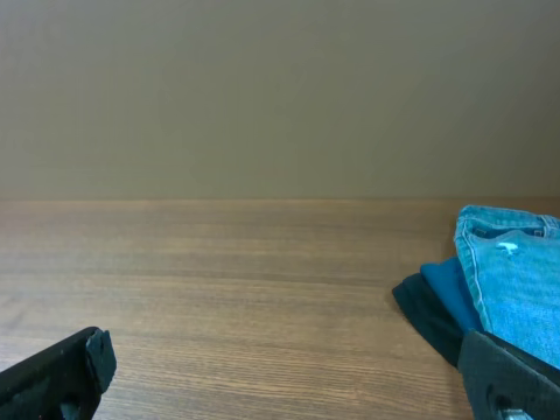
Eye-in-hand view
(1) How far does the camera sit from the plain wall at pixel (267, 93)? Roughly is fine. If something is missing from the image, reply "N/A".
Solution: Approximately 0.56 metres.
